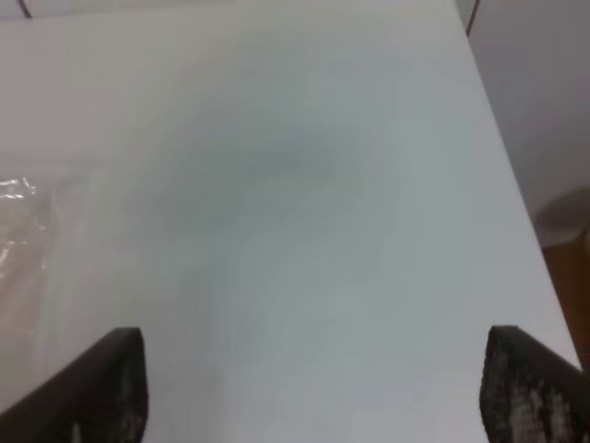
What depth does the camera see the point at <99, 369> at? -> 10.3 centimetres
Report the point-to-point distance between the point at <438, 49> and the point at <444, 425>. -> 28.4 centimetres
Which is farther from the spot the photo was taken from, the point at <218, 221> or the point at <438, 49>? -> the point at <438, 49>
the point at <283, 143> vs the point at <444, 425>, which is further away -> the point at <283, 143>
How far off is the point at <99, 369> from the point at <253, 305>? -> 24.8 centimetres
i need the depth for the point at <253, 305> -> 35.0 centimetres
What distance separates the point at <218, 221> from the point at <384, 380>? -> 14.7 centimetres
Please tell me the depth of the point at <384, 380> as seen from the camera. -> 31.9 centimetres
